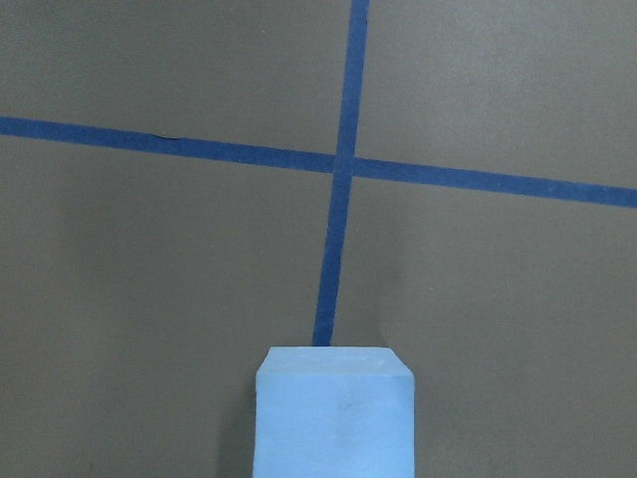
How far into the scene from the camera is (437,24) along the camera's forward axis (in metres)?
0.246

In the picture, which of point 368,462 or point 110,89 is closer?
point 368,462

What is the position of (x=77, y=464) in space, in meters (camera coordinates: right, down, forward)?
(-0.122, 0.115, 0.231)

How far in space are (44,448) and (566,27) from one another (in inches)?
13.80

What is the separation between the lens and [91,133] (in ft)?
0.800

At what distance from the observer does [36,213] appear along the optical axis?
241mm

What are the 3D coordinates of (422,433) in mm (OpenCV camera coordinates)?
(52, 99, 231)

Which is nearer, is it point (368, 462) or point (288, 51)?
point (368, 462)

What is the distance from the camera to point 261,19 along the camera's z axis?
24.7 cm

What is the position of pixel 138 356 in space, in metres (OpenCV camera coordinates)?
(-0.092, 0.061, 0.235)

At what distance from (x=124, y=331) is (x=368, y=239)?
13.4 centimetres

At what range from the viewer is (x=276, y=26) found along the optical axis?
247mm

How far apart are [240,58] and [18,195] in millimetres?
138

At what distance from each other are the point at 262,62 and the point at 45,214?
0.140 metres

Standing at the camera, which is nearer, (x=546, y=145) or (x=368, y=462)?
(x=368, y=462)

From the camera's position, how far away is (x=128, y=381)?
0.234 metres

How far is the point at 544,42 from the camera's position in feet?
0.804

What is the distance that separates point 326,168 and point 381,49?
0.071 metres

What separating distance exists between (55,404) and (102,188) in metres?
0.113

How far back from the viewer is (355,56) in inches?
9.66

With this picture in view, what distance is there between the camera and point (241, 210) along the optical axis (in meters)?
0.240
